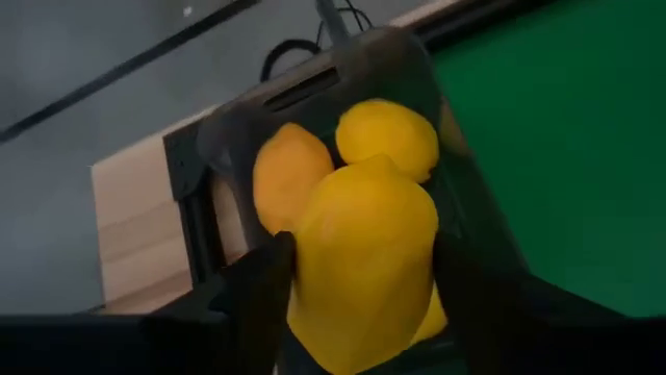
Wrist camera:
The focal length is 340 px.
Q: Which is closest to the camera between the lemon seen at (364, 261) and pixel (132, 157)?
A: The lemon seen at (364, 261) is closest.
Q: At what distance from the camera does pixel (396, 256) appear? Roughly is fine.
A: It's 4 inches away.
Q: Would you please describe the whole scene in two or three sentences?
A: A dark gripper is close to a lemon in the foreground, with more lemon-like fruit in a dark container behind it. The container rests near a pale wooden surface and a large plain flat area. A grey floor is visible in the background.
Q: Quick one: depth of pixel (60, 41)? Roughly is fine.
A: Roughly 65 inches from the viewpoint.
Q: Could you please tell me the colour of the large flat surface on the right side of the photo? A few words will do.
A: Bright green
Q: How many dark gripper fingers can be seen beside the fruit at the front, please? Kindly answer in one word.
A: Two
